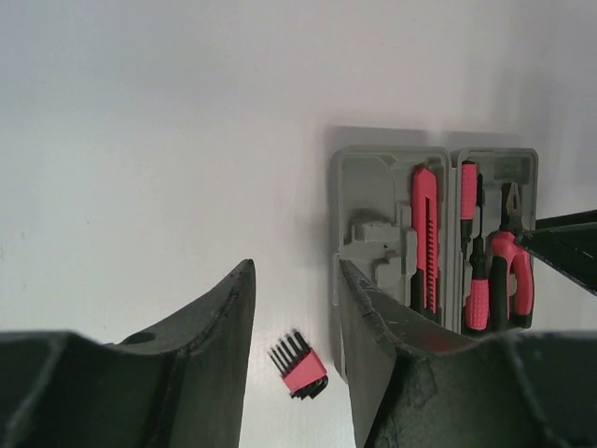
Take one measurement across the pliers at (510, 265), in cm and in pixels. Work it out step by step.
Actual span ≈ 15.2 cm
Opposite edges: (509, 184), (512, 323)
Span in pixels = √((512 - 509)² + (323 - 184)²) = 139 px
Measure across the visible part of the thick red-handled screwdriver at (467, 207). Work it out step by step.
Actual span ≈ 8.0 cm
Opposite edges: (467, 244), (469, 162)
Span in pixels = √((469 - 467)² + (244 - 162)²) = 82 px
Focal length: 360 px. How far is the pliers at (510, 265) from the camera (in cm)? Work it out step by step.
Distance = focal length × actual span / span in pixels = 360 × 15.2 / 139 = 39.4 cm
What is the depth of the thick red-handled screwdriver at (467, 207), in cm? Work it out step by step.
Distance = focal length × actual span / span in pixels = 360 × 8.0 / 82 = 35.1 cm
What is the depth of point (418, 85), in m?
0.337
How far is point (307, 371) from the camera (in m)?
0.308
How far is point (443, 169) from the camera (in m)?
0.332
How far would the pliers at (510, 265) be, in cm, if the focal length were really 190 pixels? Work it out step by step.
Distance = focal length × actual span / span in pixels = 190 × 15.2 / 139 = 20.8 cm
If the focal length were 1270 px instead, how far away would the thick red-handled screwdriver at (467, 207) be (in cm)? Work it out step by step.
Distance = focal length × actual span / span in pixels = 1270 × 8.0 / 82 = 123.9 cm
